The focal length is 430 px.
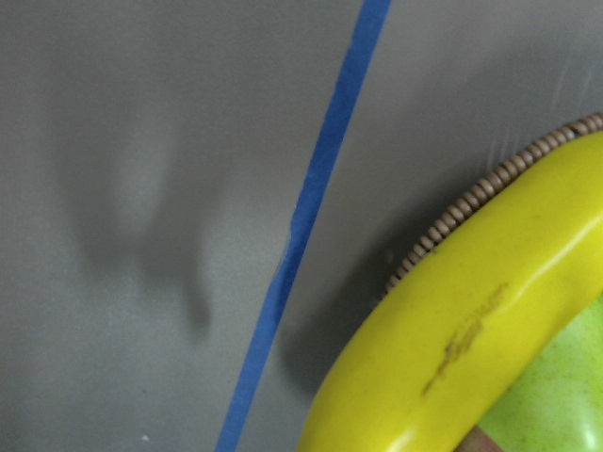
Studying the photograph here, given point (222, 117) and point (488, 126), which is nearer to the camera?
point (222, 117)

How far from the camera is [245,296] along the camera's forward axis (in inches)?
7.16

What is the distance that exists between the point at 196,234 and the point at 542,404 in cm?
12.9

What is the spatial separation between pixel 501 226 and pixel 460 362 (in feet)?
0.134

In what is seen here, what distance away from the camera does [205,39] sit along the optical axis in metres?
0.141

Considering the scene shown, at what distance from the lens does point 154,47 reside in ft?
0.452

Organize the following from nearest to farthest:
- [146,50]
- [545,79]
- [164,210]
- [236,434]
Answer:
[146,50], [164,210], [545,79], [236,434]

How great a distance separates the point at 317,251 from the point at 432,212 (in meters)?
0.054

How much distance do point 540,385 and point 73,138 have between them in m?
0.168

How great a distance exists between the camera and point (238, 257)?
174mm

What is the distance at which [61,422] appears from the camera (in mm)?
180

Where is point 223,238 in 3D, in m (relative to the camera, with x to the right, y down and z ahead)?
(-0.030, 0.006, 0.169)

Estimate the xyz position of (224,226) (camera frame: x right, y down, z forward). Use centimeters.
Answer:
(-3.0, 0.1, 16.8)

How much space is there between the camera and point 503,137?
0.188 m

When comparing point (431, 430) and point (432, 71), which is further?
point (432, 71)

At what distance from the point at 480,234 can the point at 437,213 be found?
65 millimetres

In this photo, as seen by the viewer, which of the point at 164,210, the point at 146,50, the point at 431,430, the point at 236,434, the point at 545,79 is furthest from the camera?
the point at 236,434

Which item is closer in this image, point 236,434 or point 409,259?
point 409,259

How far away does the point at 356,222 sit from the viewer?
0.183m

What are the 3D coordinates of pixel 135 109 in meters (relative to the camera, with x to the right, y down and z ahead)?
(-0.055, -0.038, 0.143)

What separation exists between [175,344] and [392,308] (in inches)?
3.85

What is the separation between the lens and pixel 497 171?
14.6 centimetres

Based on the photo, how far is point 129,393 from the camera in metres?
0.184
